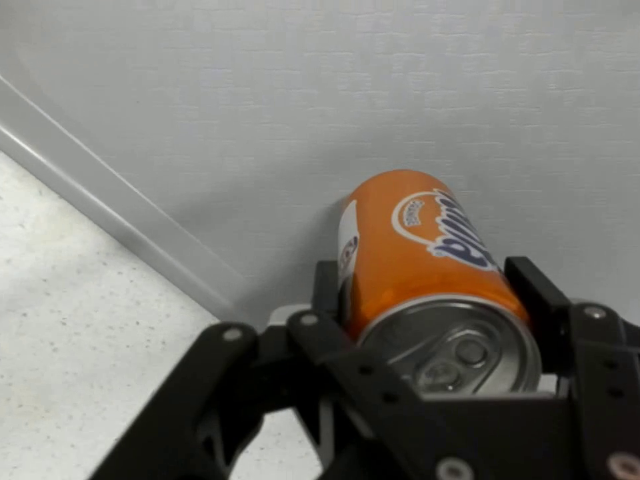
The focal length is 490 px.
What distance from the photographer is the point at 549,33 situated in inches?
8.53

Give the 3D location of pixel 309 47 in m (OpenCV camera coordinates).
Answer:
(-0.005, -0.087, 0.220)

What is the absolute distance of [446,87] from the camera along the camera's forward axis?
226mm

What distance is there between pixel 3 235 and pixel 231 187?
0.124 m

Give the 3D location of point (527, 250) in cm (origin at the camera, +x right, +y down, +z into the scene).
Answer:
(11.2, 0.6, 25.9)

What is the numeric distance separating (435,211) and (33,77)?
7.57 inches

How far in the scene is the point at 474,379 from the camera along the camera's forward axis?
0.139m

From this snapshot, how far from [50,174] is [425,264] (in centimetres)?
18.1

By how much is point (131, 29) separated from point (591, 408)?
225 millimetres

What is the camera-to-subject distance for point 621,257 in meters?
0.261

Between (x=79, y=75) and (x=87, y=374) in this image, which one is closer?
(x=79, y=75)

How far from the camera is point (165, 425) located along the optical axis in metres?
0.088

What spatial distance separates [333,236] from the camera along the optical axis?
25.6 centimetres

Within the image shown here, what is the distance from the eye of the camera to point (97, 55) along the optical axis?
222mm

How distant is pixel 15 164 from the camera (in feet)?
0.802

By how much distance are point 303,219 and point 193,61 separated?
0.091 meters

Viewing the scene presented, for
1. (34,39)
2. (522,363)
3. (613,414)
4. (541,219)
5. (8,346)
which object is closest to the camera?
(613,414)

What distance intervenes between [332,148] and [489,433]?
6.84 inches

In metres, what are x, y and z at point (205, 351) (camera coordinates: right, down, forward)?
(-0.026, 0.025, 0.110)

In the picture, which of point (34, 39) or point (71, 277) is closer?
point (34, 39)

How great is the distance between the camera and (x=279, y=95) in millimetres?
228

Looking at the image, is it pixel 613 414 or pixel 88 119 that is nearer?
pixel 613 414

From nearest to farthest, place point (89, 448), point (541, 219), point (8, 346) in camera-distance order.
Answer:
point (541, 219) < point (8, 346) < point (89, 448)
